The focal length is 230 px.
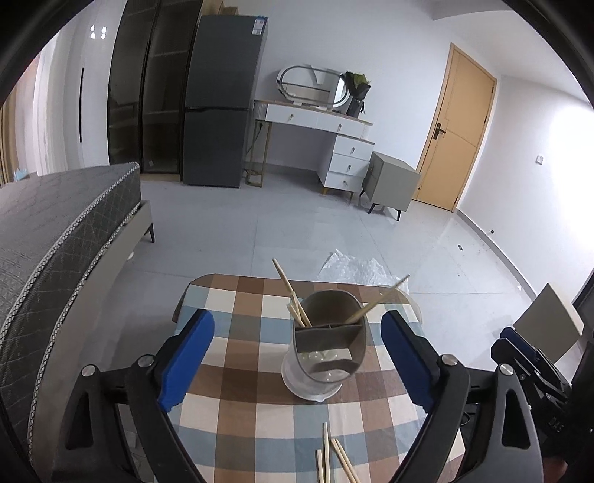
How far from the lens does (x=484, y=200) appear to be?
2166mm

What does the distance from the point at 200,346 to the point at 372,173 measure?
6.548 feet

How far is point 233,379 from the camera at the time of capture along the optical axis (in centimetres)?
35.1

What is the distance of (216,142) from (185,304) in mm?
1437

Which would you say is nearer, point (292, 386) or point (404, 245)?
point (292, 386)

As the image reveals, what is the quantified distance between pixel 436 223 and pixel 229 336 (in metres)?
2.423

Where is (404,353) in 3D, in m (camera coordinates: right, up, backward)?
(0.047, -0.043, -0.084)

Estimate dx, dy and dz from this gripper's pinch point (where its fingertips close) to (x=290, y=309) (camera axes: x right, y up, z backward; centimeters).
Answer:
(-0.7, -3.4, -14.6)

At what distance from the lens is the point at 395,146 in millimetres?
2105

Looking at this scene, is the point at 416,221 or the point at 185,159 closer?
the point at 185,159

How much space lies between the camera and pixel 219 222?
53.32 inches

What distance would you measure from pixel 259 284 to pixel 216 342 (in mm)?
189

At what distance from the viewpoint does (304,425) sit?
1.005ft

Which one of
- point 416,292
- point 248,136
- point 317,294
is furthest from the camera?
point 248,136

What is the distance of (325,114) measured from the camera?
58.48 inches

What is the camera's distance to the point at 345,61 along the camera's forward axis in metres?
1.523

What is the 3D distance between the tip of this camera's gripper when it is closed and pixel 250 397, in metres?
0.302

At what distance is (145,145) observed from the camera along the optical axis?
1465 millimetres

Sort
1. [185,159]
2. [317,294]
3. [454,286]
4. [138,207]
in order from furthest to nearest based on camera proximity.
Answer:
[185,159], [454,286], [138,207], [317,294]

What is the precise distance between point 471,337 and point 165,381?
56.16 inches

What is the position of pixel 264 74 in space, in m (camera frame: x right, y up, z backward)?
(-0.283, 1.604, -1.579)

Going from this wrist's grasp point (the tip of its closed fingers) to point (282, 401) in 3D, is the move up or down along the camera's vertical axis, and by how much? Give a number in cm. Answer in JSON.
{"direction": "down", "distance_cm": 22.2}

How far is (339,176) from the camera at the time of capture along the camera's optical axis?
6.043 ft

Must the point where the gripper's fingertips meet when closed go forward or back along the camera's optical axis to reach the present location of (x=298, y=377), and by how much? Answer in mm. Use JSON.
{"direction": "forward", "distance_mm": 173}

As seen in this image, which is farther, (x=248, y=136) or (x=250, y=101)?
(x=248, y=136)

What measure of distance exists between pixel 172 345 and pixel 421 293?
136.3 centimetres

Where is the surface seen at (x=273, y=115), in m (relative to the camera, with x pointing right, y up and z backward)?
(-0.168, 1.007, -1.455)
